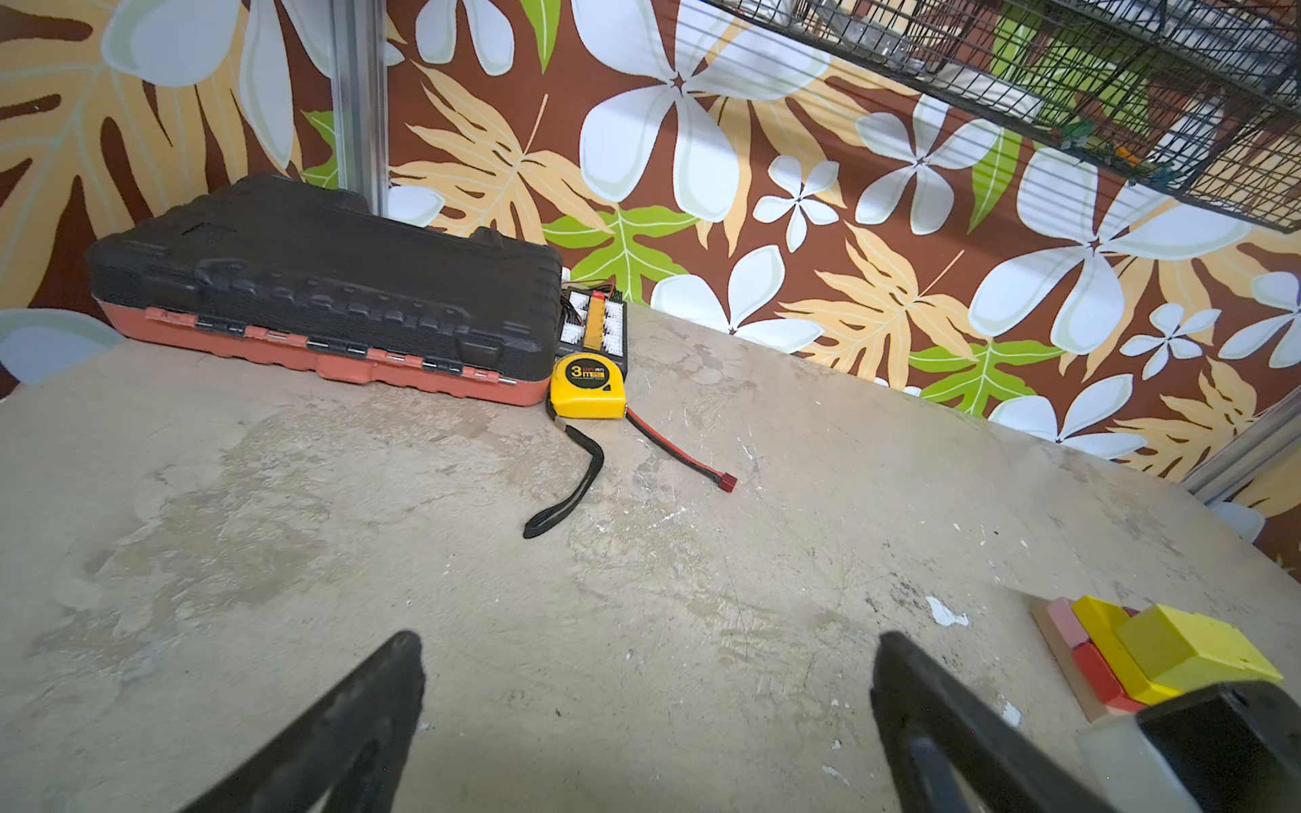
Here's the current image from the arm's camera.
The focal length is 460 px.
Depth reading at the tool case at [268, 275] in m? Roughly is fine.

0.28

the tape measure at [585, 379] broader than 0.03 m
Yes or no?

yes

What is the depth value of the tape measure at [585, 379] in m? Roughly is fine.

0.36

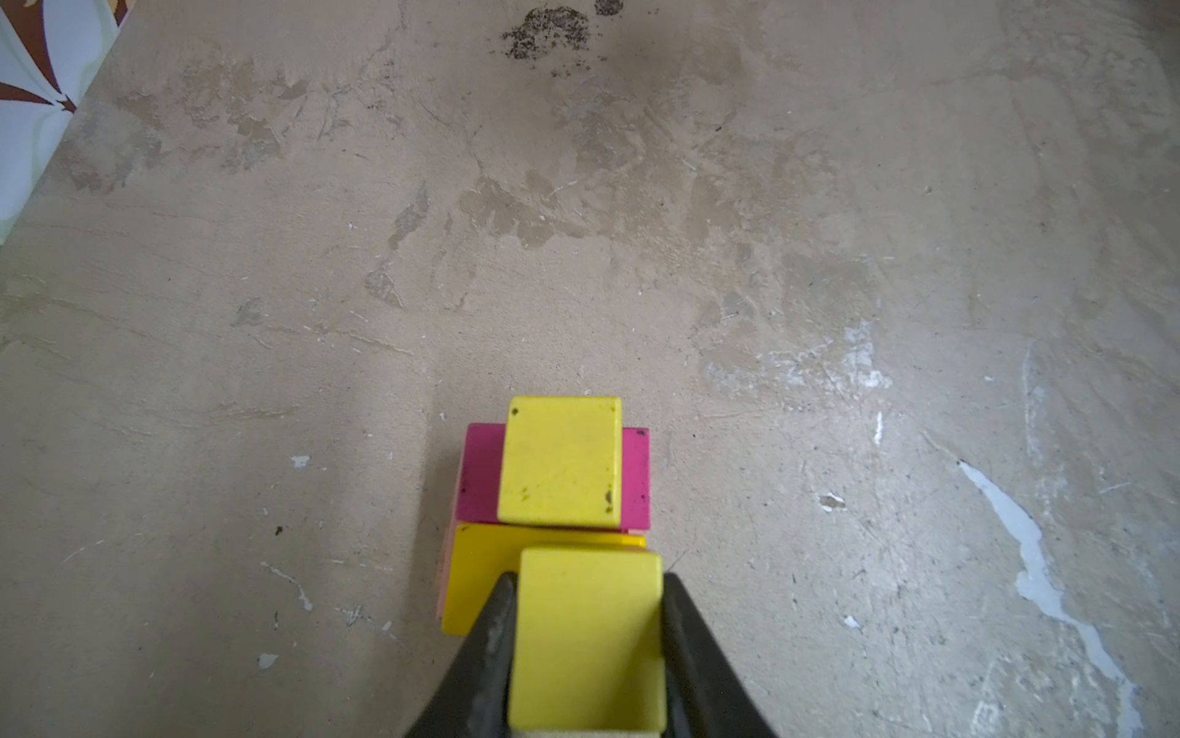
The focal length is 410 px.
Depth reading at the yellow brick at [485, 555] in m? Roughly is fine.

0.12

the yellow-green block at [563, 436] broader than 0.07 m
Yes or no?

no

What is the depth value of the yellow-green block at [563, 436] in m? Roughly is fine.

0.10

